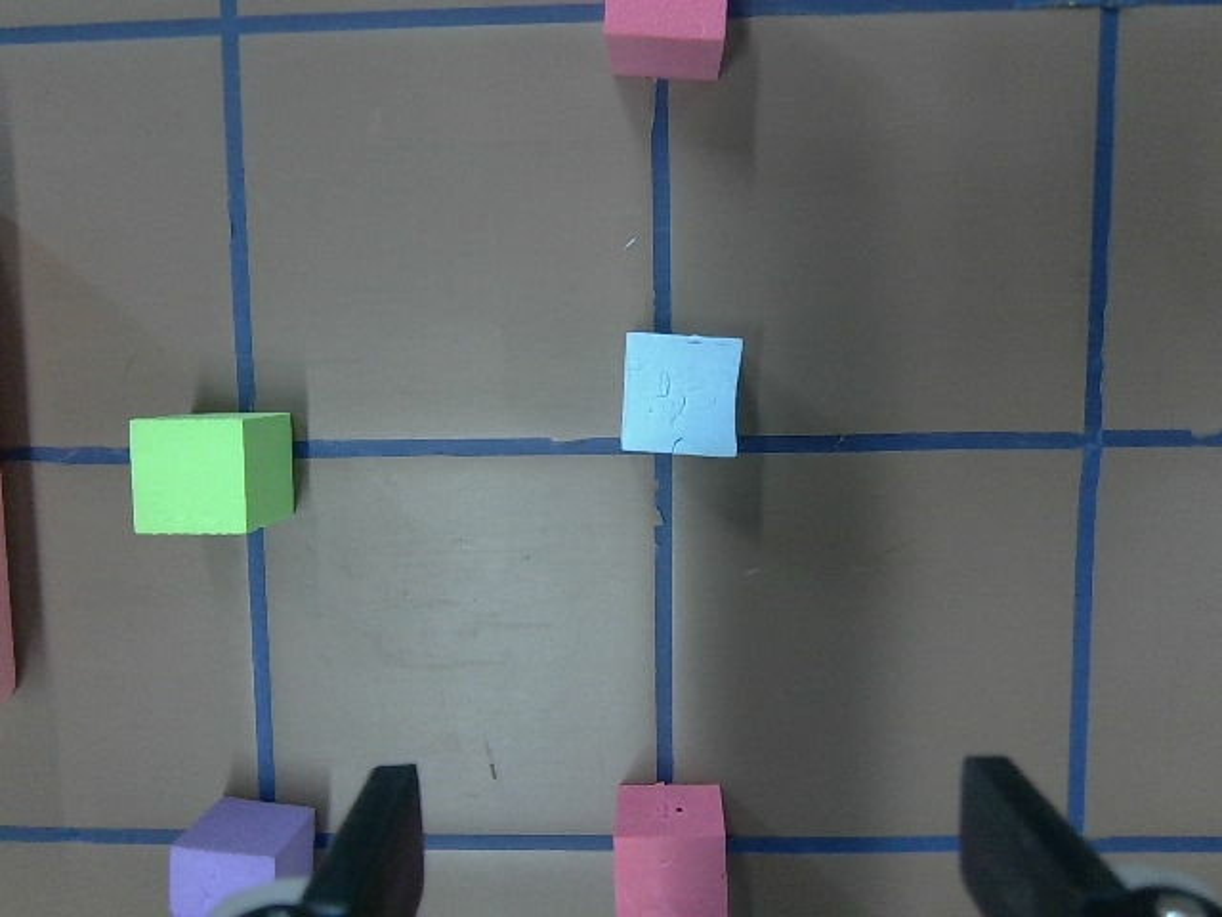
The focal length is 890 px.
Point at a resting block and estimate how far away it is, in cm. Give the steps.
Pixel: (210, 472)
Endpoints: (133, 476), (291, 471)
Span in pixels = √((291 - 133)² + (476 - 471)²) = 158 px
Real span ≈ 7.9 cm
Distance = focal length · real span / span in pixels = 890 · 7.9 / 158 = 44.5 cm
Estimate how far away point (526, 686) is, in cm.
52.5
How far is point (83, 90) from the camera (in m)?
0.492
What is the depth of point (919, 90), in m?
0.477
